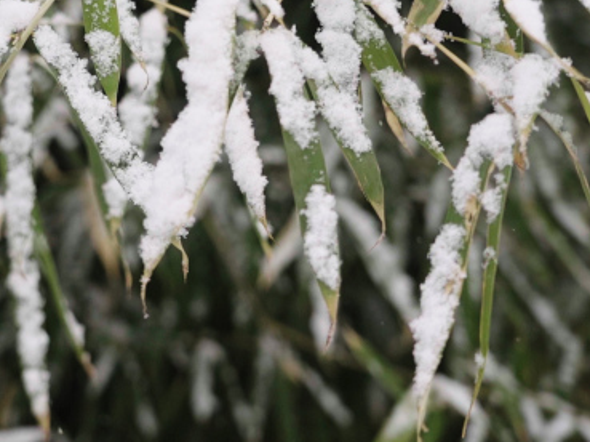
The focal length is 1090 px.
<question>is the green bamboo leaf at (x=488, y=289) closer than 0.6 m to the camera
Answer yes or no.</question>
<answer>yes</answer>
<question>is the spot at (x=491, y=196) closer than 0.9 m to the camera
Answer yes or no.</question>
<answer>yes</answer>
<question>is the spot at (x=211, y=125) closer than 0.2 m to the camera
Answer yes or no.</question>
<answer>no</answer>
<question>is the spot at (x=534, y=85) closer than 0.67 m to the camera
Answer yes or no.</question>
<answer>yes</answer>
<question>is the spot at (x=280, y=53) closer than 0.91 m to the camera
Answer yes or no.</question>
<answer>yes</answer>
<question>Could you work out the distance between the green bamboo leaf at (x=488, y=289) and the spot at (x=280, y=53)?</question>
<answer>0.115 m</answer>
